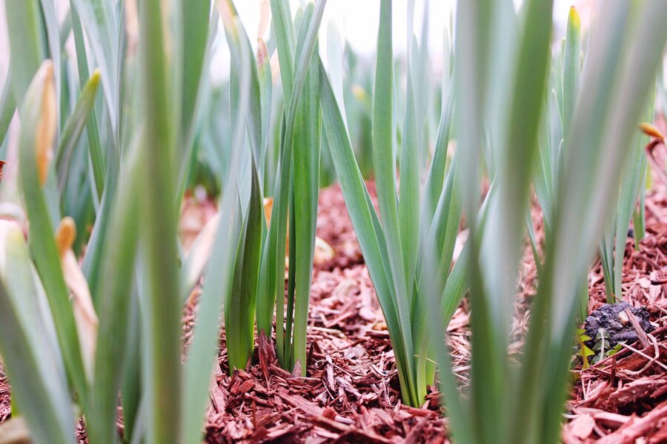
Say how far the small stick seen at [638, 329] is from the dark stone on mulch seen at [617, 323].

around 22 millimetres

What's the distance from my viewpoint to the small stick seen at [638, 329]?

around 494 millimetres

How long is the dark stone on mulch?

around 57 millimetres

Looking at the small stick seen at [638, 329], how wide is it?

around 6 millimetres

